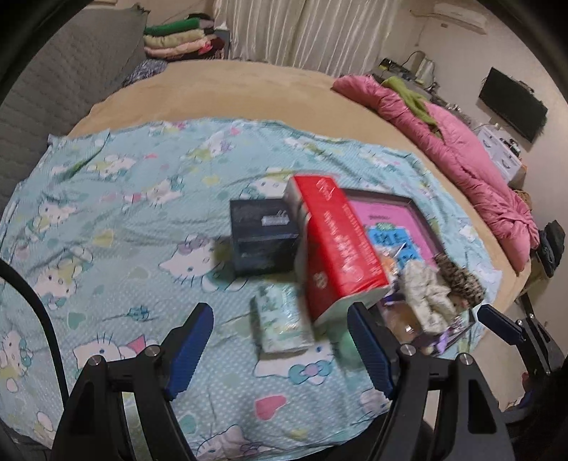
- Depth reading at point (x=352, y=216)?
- 26.2 centimeters
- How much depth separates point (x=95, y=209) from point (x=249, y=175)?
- 13.7 centimeters
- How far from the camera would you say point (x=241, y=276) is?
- 27.8 centimeters
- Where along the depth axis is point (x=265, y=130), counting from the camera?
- 53.4 centimeters
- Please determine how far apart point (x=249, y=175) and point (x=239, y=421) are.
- 39.2 centimeters
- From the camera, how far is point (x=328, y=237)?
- 23.1 centimeters
